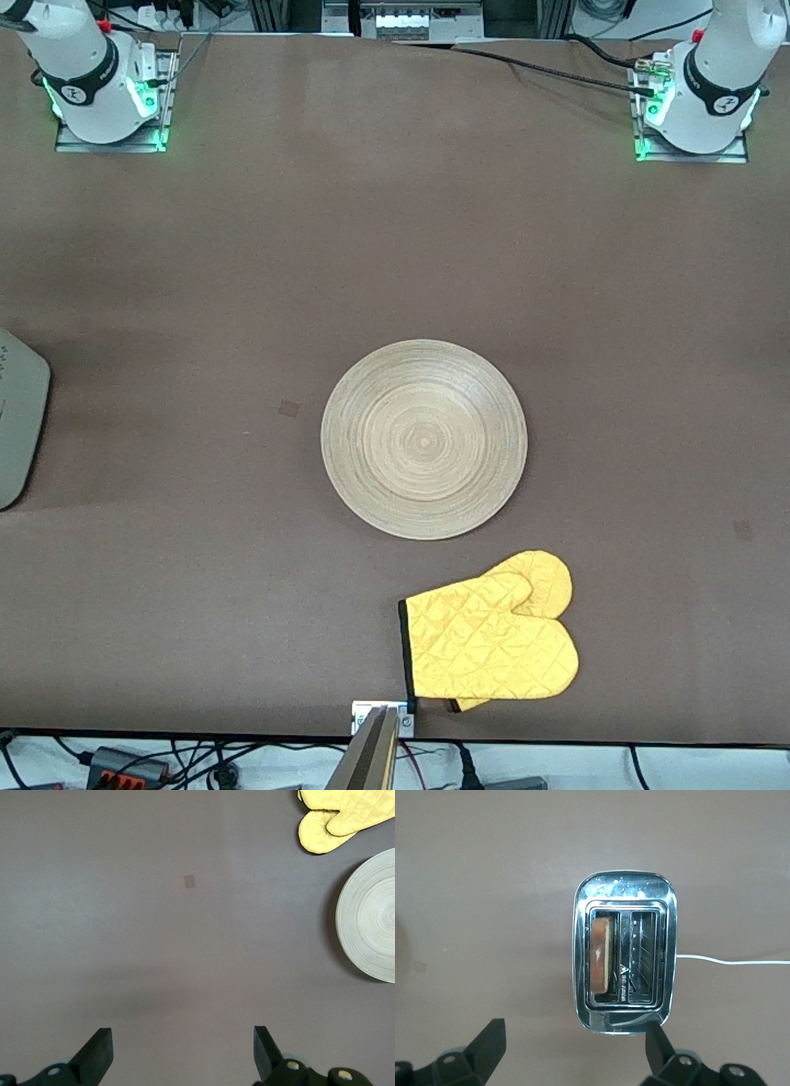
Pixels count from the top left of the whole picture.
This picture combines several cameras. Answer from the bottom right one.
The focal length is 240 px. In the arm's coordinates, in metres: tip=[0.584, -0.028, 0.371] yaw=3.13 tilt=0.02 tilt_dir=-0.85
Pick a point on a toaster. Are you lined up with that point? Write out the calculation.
Toaster: pixel (625, 895)
Where the gripper would land: (587, 965)
Error right in the picture ≈ 0.056 m
Error up in the picture ≈ 0.103 m
Picture right, in the arm's axes = (cos(yaw), sin(yaw)) = (cos(3.13), sin(3.13)) = (-1.000, 0.012)
Picture up, in the arm's axes = (-sin(yaw), cos(yaw)) = (-0.012, -1.000)
Move = error right × picture right + error up × picture up = 0.056 × (-1.000, 0.012) + 0.103 × (-0.012, -1.000) = (-0.057, -0.102) m
Goal = tip + move = (0.584, -0.028) + (-0.057, -0.102) = (0.527, -0.130) m
Distance to move = √((-0.057)² + (-0.102)²) = 0.117 m
Lined up (within 0.02 m)? 0.117 ≥ 0.02, so no
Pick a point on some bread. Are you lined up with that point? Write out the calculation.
Bread: pixel (602, 956)
Where the gripper would land: (587, 965)
Error right in the picture ≈ 0.021 m
Error up in the picture ≈ 0.024 m
Picture right, in the arm's axes = (cos(yaw), sin(yaw)) = (cos(3.13), sin(3.13)) = (-1.000, 0.012)
Picture up, in the arm's axes = (-sin(yaw), cos(yaw)) = (-0.012, -1.000)
Move = error right × picture right + error up × picture up = 0.021 × (-1.000, 0.012) + 0.024 × (-0.012, -1.000) = (-0.021, -0.024) m
Goal = tip + move = (0.584, -0.028) + (-0.021, -0.024) = (0.563, -0.052) m
Distance to move = √((-0.021)² + (-0.024)²) = 0.032 m
Lined up (within 0.02 m)? 0.032 ≥ 0.02, so no
